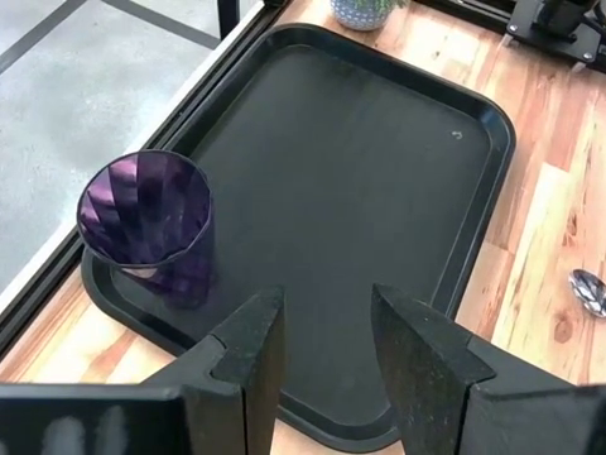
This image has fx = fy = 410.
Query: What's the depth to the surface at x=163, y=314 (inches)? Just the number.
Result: 15.4
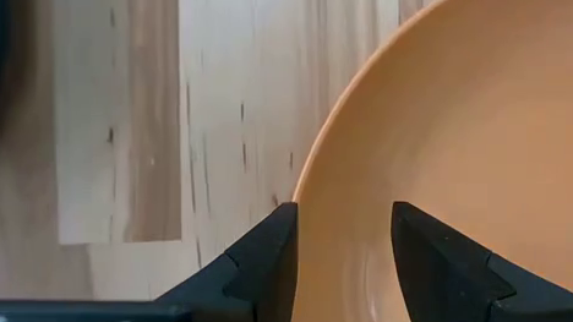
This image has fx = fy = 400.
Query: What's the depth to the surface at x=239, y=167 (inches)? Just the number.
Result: 6.2
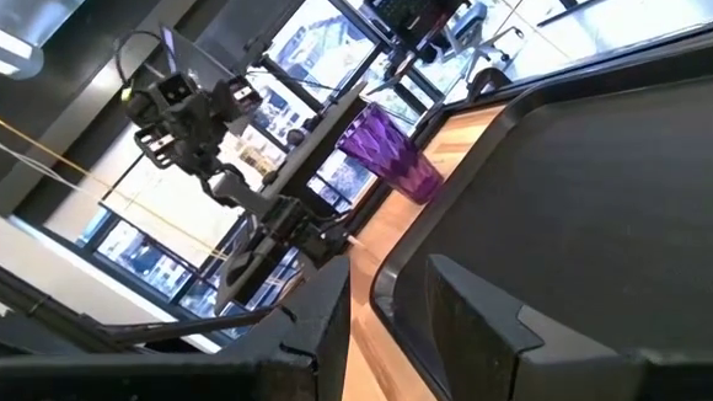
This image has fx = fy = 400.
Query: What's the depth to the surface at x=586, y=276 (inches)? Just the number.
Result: 11.6
